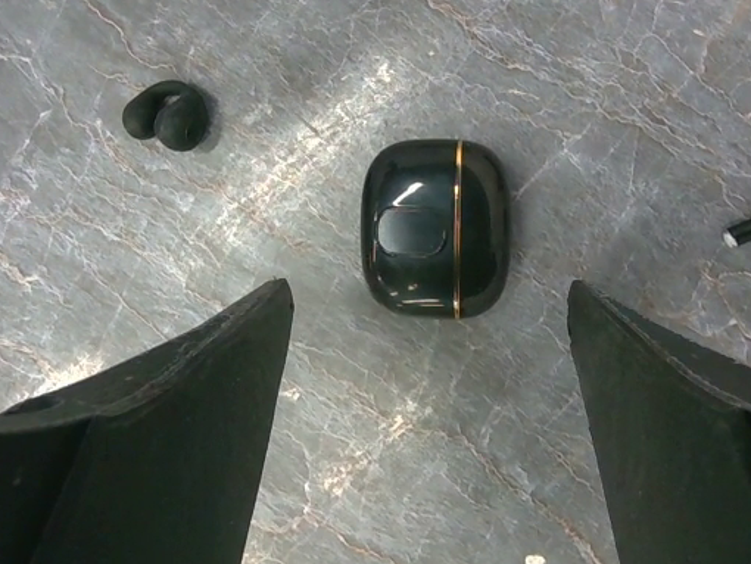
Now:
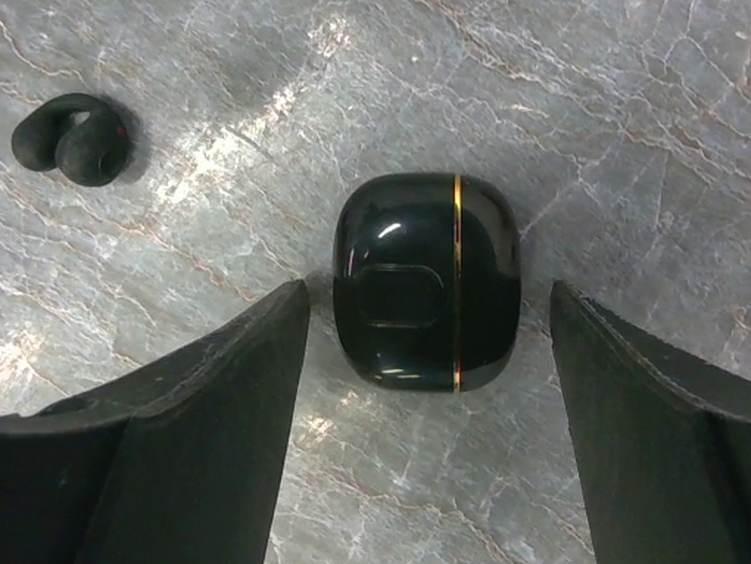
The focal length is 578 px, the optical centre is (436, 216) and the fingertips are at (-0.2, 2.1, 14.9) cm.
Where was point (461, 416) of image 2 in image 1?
[465, 350]
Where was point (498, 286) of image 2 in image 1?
[491, 228]
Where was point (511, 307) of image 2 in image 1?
[501, 245]
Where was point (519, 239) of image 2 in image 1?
[513, 198]
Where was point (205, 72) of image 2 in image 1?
[268, 65]
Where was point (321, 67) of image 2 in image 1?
[358, 60]
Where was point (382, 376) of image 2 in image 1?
[396, 302]
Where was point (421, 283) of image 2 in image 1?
[428, 222]
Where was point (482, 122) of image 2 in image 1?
[484, 104]
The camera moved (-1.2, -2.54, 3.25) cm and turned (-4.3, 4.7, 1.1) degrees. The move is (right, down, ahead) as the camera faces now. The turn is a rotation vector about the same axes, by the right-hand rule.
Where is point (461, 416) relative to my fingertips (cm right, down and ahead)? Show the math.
Match in image 1: (465, 350)
Lens distortion: small
Without the rotation = (465, 350) rotated by (4.3, -4.7, -1.1) degrees = (420, 305)
Disparity in y = 305 - 416 = -111 px
Pixels from centre = 305 - 216 = 89 px
Depth = (focal length * move down - pixels from centre * move ahead) / disparity = (578 * (-2.54) - 89 * 3.25) / (-111) = (-1468.12 - 289.25) / (-111) = -1757.37 / (-111) = 15.8 cm
Right of the camera = (x - centre x) * depth / focal length = (461 - 436) * 15.8 / 578 = 0.7 cm
Down from the camera = (y - centre y) * depth / focal length = (416 - 216) * 15.8 / 578 = 5.5 cm
Offset = (right, down, depth) - fingertips = (0.7, 5.5, 15.8) - (-0.2, 2.1, 14.9) = (0.9, 3.4, 0.9) cm
Would the fingertips close on that exact spot? no
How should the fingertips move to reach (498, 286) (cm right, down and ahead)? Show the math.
Match in image 1: (491, 228)
Lens distortion: small
Without the rotation = (491, 228) rotated by (4.3, -4.7, -1.1) degrees = (443, 184)
Disparity in y = 184 - 286 = -102 px
Pixels from centre = 184 - 216 = -32 px
Depth = (focal length * move down - pixels from centre * move ahead) / disparity = (578 * (-2.54) - (-32) * 3.25) / (-102) = (-1468.12 - (-104)) / (-102) = -1364.12 / (-102) = 13.4 cm
Right of the camera = (x - centre x) * depth / focal length = (498 - 436) * 13.4 / 578 = 1.4 cm
Down from the camera = (y - centre y) * depth / focal length = (286 - 216) * 13.4 / 578 = 1.6 cm
Offset = (right, down, depth) - fingertips = (1.4, 1.6, 13.4) - (-0.2, 2.1, 14.9) = (1.6, -0.5, -1.5) cm
Would the fingertips close on that exact spot? maybe
